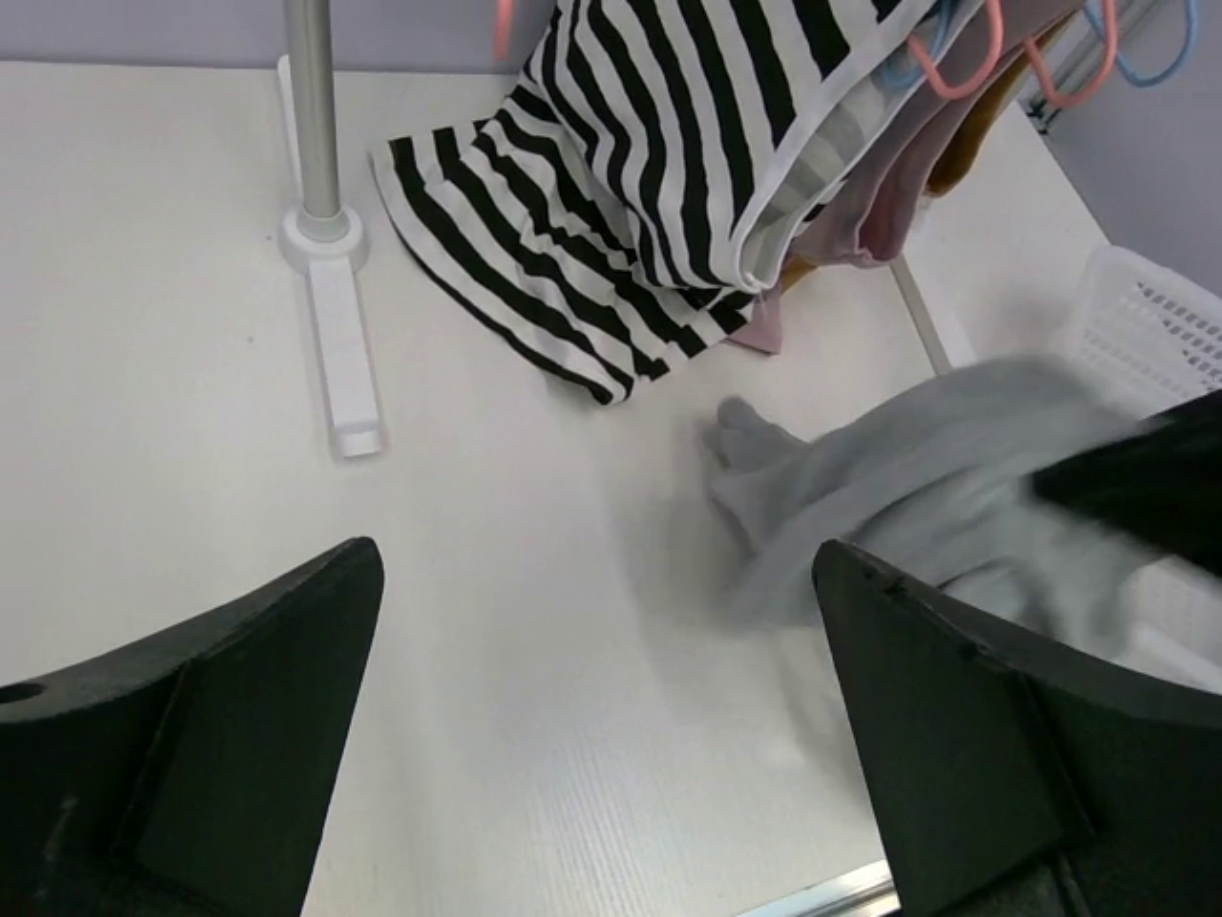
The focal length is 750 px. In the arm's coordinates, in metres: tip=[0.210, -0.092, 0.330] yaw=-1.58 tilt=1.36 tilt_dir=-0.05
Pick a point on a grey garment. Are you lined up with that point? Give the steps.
Grey garment: pixel (919, 482)
Where the gripper would land if lowered vertically: (481, 752)
Error right in the picture ≈ 0.147 m
Error up in the picture ≈ 0.080 m
Picture right, in the arm's axes = (cos(yaw), sin(yaw)) = (cos(-1.58), sin(-1.58)) = (-0.009, -1.000)
Picture up, in the arm's axes = (-sin(yaw), cos(yaw)) = (1.000, -0.009)
Move = error right * picture right + error up * picture up = 0.147 * (-0.009, -1.000) + 0.080 * (1.000, -0.009) = (0.079, -0.148) m
Target = tip + move = (0.210, -0.092) + (0.079, -0.148) = (0.289, -0.240) m
Length of the move = sqrt(0.079^2 + (-0.148)^2) = 0.168 m
Lined up (within 0.02 m)? 0.168 >= 0.02, so no
